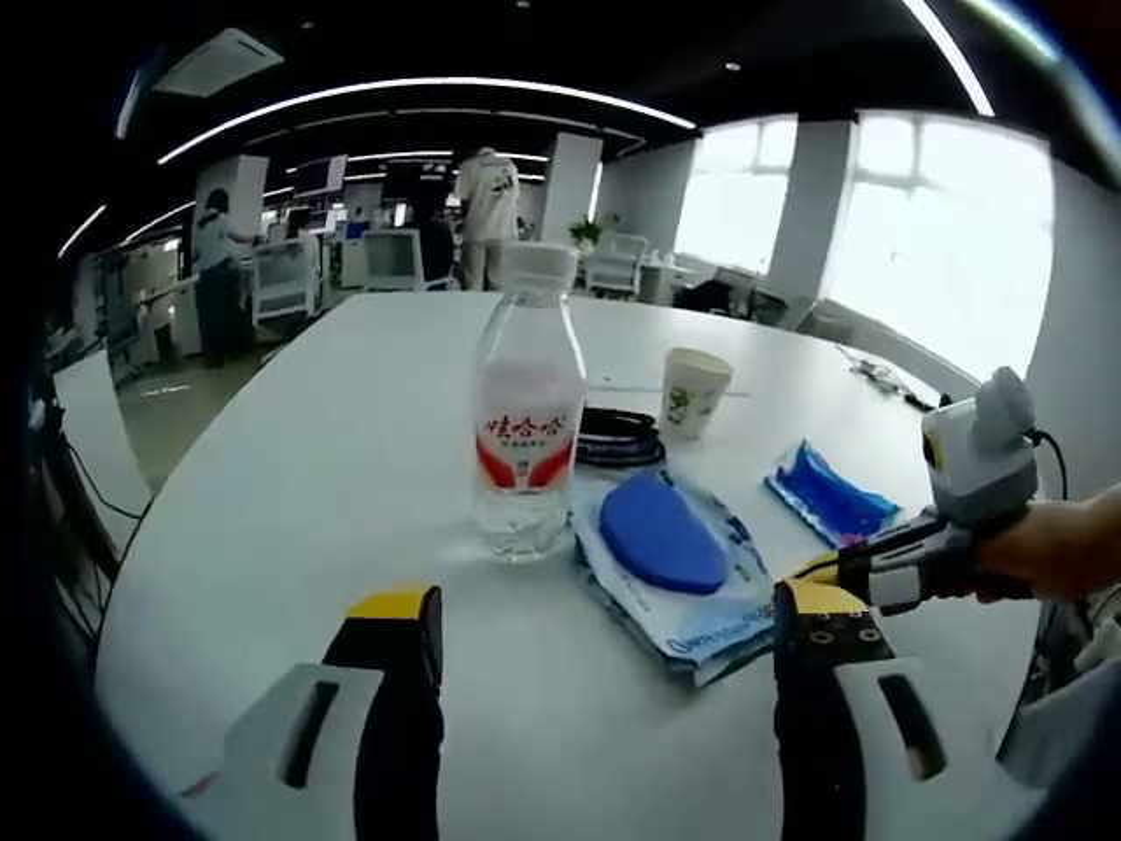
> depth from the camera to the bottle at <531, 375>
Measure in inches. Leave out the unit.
6.0
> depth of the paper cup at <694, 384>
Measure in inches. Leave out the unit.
13.8
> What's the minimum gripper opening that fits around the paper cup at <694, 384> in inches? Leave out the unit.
2.2
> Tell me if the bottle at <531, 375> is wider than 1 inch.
Yes
